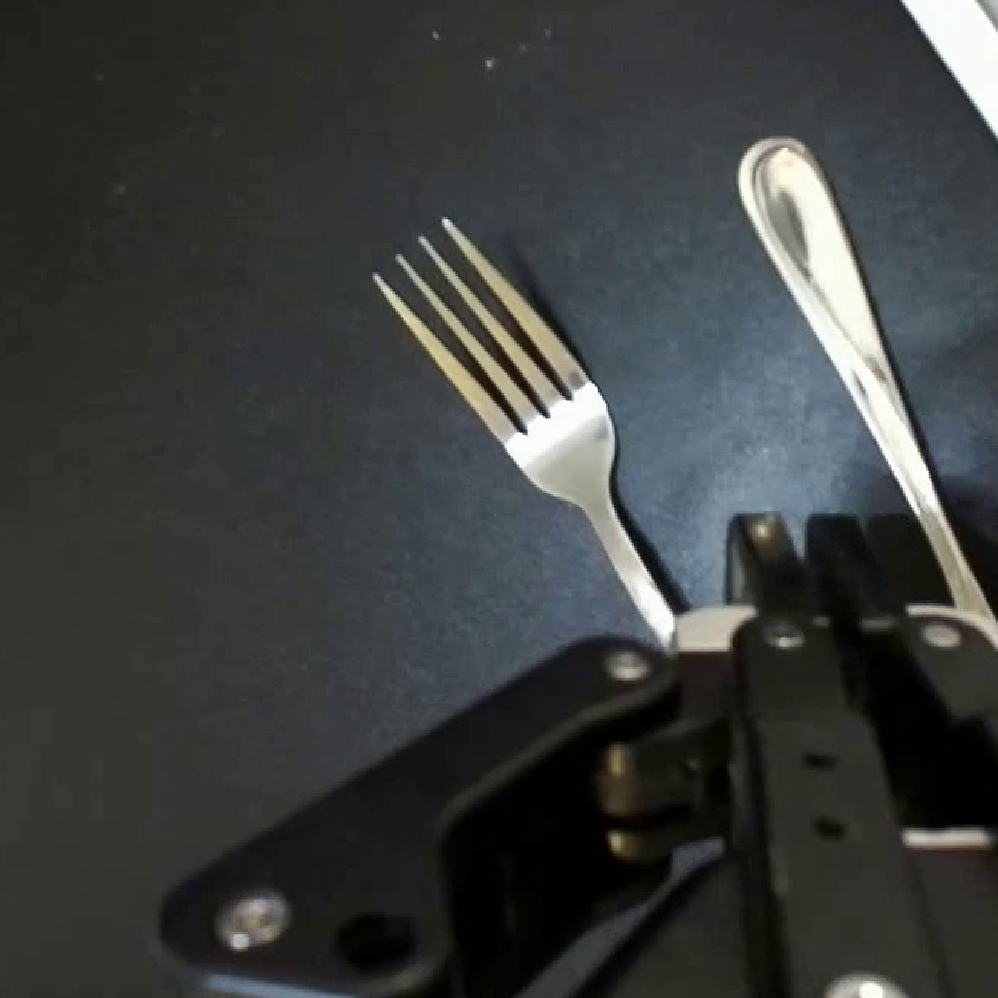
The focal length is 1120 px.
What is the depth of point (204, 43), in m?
0.282
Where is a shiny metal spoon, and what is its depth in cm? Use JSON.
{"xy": [786, 192], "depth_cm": 23.2}
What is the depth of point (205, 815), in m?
0.283
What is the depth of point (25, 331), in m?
0.301
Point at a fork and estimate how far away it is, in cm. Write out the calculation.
Position in the image: (541, 409)
Edges: (516, 464), (600, 396)
Size in the image = sqrt((600 - 516)^2 + (464 - 396)^2) = 108 px
Physical size: about 2.4 cm
Distance from the camera = focal length * physical size / size in the image = 1120 * 2.4 / 108 = 24.9 cm
